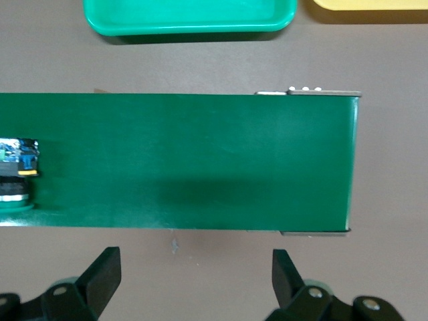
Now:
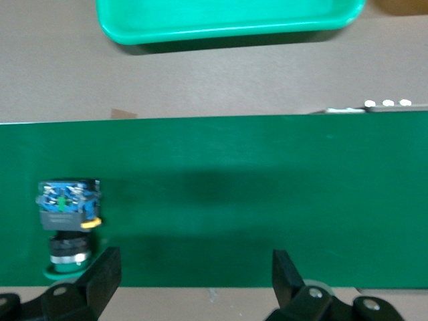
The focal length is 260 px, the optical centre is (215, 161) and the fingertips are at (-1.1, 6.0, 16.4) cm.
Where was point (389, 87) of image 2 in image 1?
[318, 79]
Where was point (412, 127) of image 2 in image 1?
[319, 107]
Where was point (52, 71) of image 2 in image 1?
[44, 54]
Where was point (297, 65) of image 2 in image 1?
[246, 59]
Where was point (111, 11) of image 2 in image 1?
[95, 7]
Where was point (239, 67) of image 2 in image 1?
[199, 59]
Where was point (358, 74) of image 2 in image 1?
[294, 68]
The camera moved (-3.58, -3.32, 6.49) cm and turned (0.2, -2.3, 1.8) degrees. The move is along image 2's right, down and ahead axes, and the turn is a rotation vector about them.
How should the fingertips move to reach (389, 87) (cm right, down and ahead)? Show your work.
In image 1: (318, 79)
Lens distortion: small
With the camera's turn undone = (318, 79) rotated by (-0.2, 2.3, -1.8) degrees = (327, 75)
Shift in x = 327 − 389 = -62 px
Pixels from centre = 327 − 215 = 112 px
Depth = (focal length × move right − pixels from centre × move ahead) / shift = (260 × (-3.58) − 112 × 6.49) / (-62) = (-930.8 − 726.88) / (-62) = -1657.68 / (-62) = 26.7 cm
Right of the camera ≈ 18.1 cm
Down from the camera ≈ -7.7 cm
From the fingertips = (right, down, depth) − fingertips = (18.1, -7.7, 26.7) − (-1.1, 6.0, 16.4) = (19.2, -13.7, 10.3) cm
Between the fingers? no
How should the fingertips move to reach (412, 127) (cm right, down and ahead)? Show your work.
In image 1: (319, 107)
Lens distortion: small
With the camera's turn undone = (319, 107) rotated by (-0.2, 2.3, -1.8) degrees = (329, 104)
Shift in x = 329 − 412 = -83 px
Pixels from centre = 329 − 215 = 114 px
Depth = (focal length × move right − pixels from centre × move ahead) / shift = (260 × (-3.58) − 114 × 6.49) / (-83) = (-930.8 − 739.86) / (-83) = -1670.66 / (-83) = 20.1 cm
Right of the camera ≈ 15.4 cm
Down from the camera ≈ -2.7 cm
From the fingertips = (right, down, depth) − fingertips = (15.4, -2.7, 20.1) − (-1.1, 6.0, 16.4) = (16.5, -8.7, 3.7) cm
Between the fingers? no
